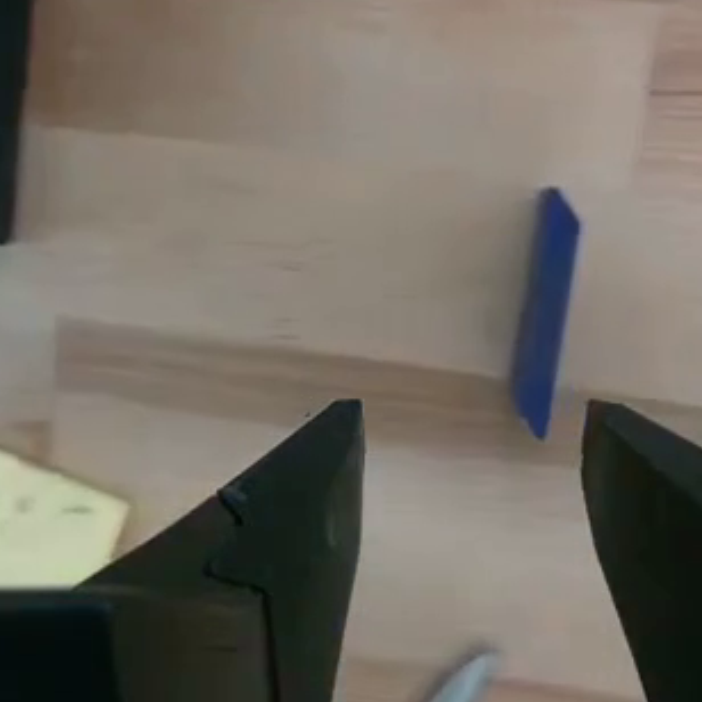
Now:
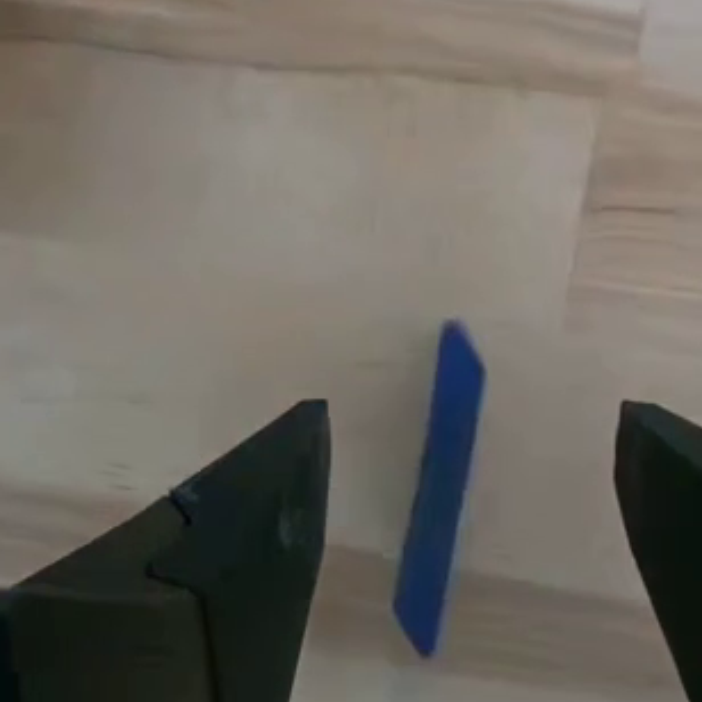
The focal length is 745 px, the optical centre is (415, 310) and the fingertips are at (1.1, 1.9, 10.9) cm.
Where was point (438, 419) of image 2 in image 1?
[540, 264]
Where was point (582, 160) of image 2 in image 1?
[646, 54]
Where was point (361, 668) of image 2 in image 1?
[479, 462]
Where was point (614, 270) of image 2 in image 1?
[674, 143]
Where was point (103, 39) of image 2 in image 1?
out of view
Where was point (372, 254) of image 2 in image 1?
[479, 139]
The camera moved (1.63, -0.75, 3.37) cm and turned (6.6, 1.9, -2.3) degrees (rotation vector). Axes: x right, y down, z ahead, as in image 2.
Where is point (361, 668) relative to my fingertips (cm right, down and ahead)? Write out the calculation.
Same point in image 1: (479, 462)
Lens distortion: small
With the camera's turn undone = (479, 462) rotated by (-6.6, -1.9, 2.3) degrees = (448, 556)
Shift in y = 556 − 668 = -112 px
Pixels from centre = 556 − 310 = 246 px
Depth = (focal length × move down − pixels from centre × move ahead) ÷ shift = (745 × (-0.75) − 246 × 3.37) ÷ (-112) = (-558.75 − 829.02) ÷ (-112) = -1387.77 ÷ (-112) = 12.4 cm
Right of the camera = (x − centre x) × depth ÷ focal length = (361 − 415) × 12.4 ÷ 745 = -0.9 cm
Down from the camera = (y − centre y) × depth ÷ focal length = (668 − 310) × 12.4 ÷ 745 = 6.0 cm
Offset = (right, down, depth) − fingertips = (-0.9, 6.0, 12.4) − (1.1, 1.9, 10.9) = (-2.0, 4.1, 1.5) cm
Between the fingers? no
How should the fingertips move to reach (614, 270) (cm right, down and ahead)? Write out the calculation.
Same point in image 1: (674, 143)
Lens distortion: small
With the camera's turn undone = (674, 143) rotated by (-6.6, -1.9, 2.3) degrees = (647, 242)
Shift in x = 647 − 614 = 33 px
Pixels from centre = 647 − 415 = 232 px
Depth = (focal length × move right − pixels from centre × move ahead) ÷ shift = (745 × 1.63 − 232 × 3.37) ÷ 33 = (1214.35 − 781.84) ÷ 33 = 432.51 ÷ 33 = 13.1 cm
Right of the camera = (x − centre x) × depth ÷ focal length = (614 − 415) × 13.1 ÷ 745 = 3.5 cm
Down from the camera = (y − centre y) × depth ÷ focal length = (270 − 310) × 13.1 ÷ 745 = -0.7 cm
Offset = (right, down, depth) − fingertips = (3.5, -0.7, 13.1) − (1.1, 1.9, 10.9) = (2.4, -2.6, 2.2) cm
Between the fingers? no
